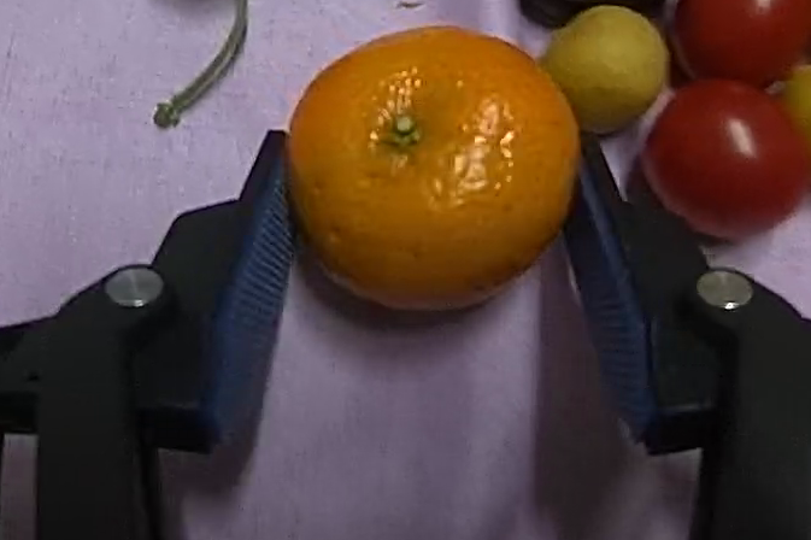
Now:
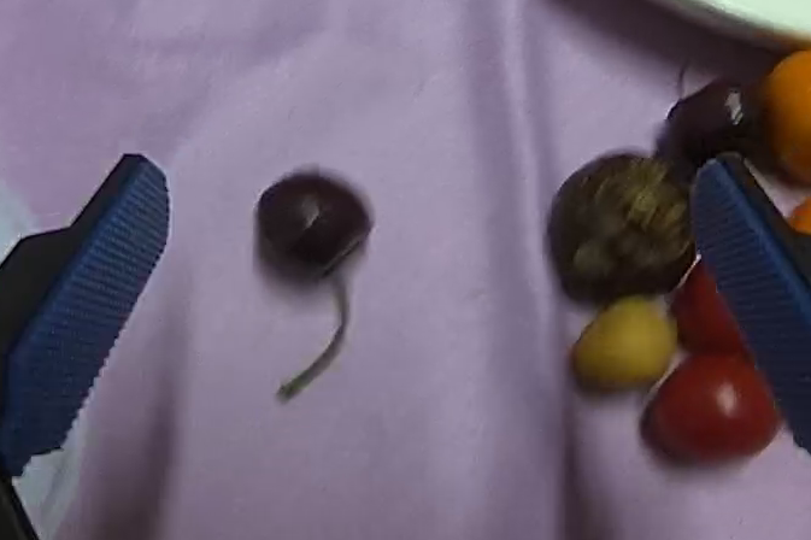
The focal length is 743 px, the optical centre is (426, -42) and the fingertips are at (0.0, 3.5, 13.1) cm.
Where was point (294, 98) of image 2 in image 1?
out of view
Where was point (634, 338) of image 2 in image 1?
[612, 47]
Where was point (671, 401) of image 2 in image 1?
[664, 141]
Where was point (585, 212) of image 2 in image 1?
out of view
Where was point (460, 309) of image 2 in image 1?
[390, 19]
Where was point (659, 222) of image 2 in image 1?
out of view
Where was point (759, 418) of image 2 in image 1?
[788, 167]
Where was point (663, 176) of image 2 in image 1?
out of view
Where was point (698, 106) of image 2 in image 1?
out of view
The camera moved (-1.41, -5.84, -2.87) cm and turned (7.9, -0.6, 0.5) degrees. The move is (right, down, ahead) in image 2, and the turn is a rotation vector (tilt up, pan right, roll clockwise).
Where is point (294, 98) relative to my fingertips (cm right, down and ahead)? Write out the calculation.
Match in image 1: out of view, so can't triangulate
Depth by eye ≈ 21.8 cm
Right of the camera ≈ -4.0 cm
Down from the camera ≈ 4.2 cm
From the fingertips = (right, down, depth) − fingertips = (-4.0, 4.2, 21.8) − (0.0, 3.5, 13.1) = (-4.0, 0.7, 8.7) cm
Between the fingers? no
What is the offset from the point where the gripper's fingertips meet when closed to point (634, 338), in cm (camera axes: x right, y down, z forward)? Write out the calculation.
Match in image 1: (612, 47)
Lens distortion: too large to triangulate
Depth by eye ≈ 15.8 cm
Right of the camera ≈ 5.0 cm
Down from the camera ≈ 9.2 cm
From the fingertips = (right, down, depth) − fingertips = (5.0, 9.2, 15.8) − (0.0, 3.5, 13.1) = (5.0, 5.7, 2.7) cm
Between the fingers? no
